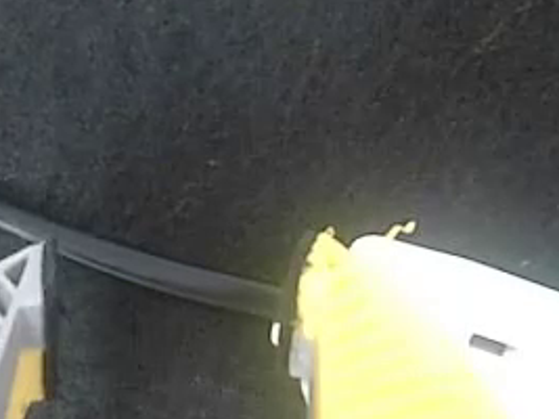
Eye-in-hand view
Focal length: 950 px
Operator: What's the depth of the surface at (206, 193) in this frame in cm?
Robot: 14.0 centimetres.
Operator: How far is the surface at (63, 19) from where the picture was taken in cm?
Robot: 13.2 centimetres.
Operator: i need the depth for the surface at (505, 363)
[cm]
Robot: 13.0 centimetres.
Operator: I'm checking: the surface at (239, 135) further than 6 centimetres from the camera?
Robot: Yes.
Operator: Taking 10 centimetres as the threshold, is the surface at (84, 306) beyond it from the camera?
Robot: Yes.
